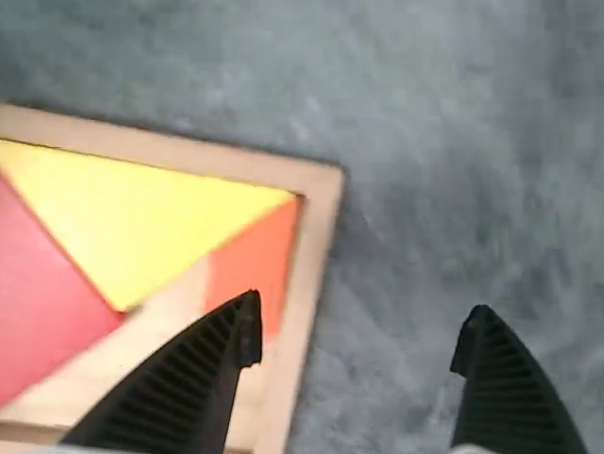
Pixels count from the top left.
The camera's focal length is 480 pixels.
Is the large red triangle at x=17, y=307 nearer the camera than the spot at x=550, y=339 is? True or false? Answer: true
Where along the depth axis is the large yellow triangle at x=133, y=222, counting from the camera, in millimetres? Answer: 157
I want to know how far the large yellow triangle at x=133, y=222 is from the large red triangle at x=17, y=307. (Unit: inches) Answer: 2.0
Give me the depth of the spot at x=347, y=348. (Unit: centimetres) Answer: 18.1
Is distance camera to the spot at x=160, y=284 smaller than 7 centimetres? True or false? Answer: false
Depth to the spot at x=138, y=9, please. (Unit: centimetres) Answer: 15.1
